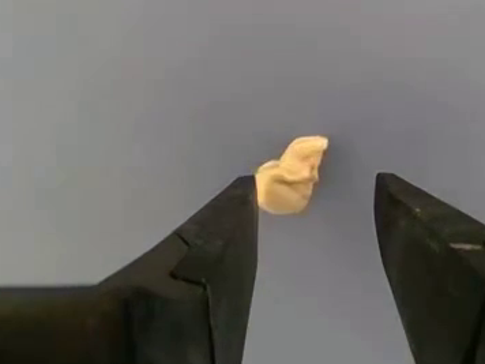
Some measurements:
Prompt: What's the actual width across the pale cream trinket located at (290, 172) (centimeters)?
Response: Around 1.7 centimeters

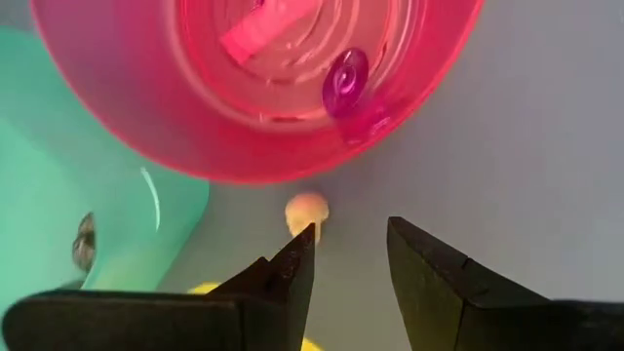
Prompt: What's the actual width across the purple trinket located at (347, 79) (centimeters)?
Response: Around 1.4 centimeters

